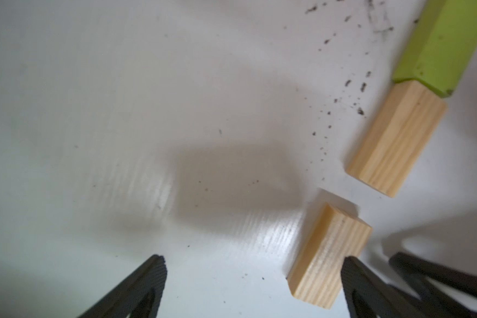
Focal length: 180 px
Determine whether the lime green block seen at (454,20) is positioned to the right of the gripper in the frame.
Yes
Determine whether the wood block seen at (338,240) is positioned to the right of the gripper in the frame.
Yes
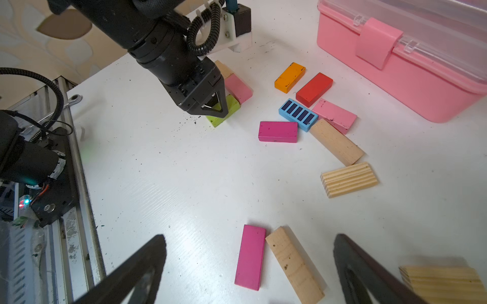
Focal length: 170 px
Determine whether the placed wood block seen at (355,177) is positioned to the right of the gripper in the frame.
Yes
